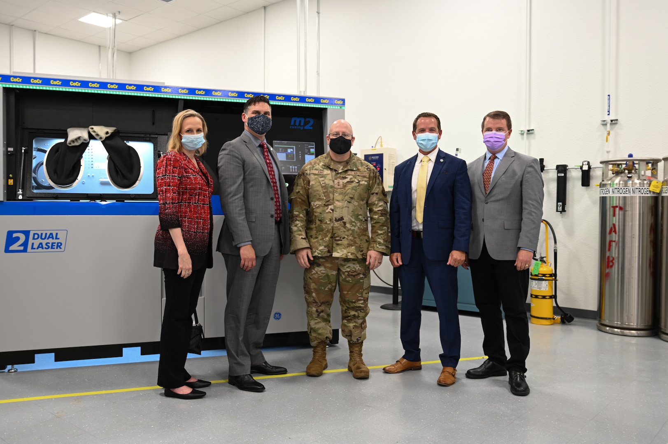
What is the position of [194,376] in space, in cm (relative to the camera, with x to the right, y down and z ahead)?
(-89, 99, 322)

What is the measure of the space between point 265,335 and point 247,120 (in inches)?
64.7

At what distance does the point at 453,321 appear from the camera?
310 cm

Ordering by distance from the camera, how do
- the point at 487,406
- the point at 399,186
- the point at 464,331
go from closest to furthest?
the point at 487,406 < the point at 399,186 < the point at 464,331

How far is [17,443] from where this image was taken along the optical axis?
221 centimetres

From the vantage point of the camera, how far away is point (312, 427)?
238 cm

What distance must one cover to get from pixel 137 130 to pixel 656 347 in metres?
4.50

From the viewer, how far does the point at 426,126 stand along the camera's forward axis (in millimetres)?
3109

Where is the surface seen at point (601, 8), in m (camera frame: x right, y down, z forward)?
(2.63, -2.10, 4.95)

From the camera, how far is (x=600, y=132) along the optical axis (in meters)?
5.01

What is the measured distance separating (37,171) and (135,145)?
0.72 metres

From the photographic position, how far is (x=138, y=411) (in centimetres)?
260

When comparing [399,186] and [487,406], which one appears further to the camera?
[399,186]

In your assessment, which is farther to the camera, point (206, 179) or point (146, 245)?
point (146, 245)

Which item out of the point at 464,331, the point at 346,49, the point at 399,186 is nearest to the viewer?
the point at 399,186

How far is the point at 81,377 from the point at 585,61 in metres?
5.24

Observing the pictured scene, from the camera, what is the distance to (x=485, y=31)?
227 inches

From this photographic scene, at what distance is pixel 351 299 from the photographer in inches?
125

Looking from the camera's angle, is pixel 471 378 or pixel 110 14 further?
pixel 110 14

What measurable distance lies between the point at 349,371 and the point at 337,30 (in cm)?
538

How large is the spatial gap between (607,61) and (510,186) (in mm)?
2884

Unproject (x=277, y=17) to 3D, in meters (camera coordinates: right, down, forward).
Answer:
(-0.88, -3.16, 7.77)

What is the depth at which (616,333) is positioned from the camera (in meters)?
4.53
